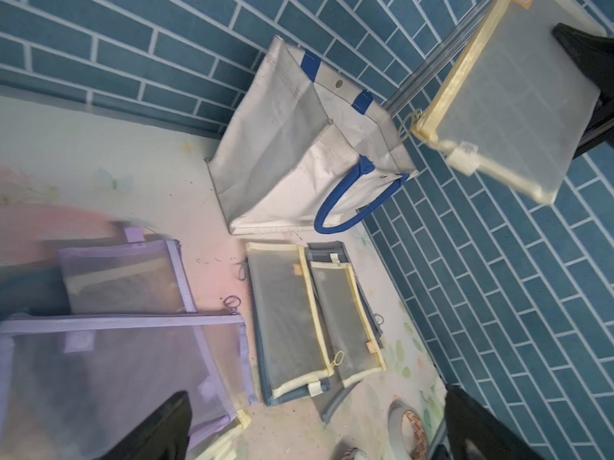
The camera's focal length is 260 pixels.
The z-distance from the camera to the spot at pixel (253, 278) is 41.8 centimetres.
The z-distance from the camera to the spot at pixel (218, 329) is 36.0 centimetres.
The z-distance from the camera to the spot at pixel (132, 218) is 36.8 centimetres.
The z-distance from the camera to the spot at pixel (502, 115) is 20.5 centimetres.
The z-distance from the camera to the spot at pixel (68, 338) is 25.5 centimetres.
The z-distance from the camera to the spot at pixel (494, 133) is 20.3 centimetres.
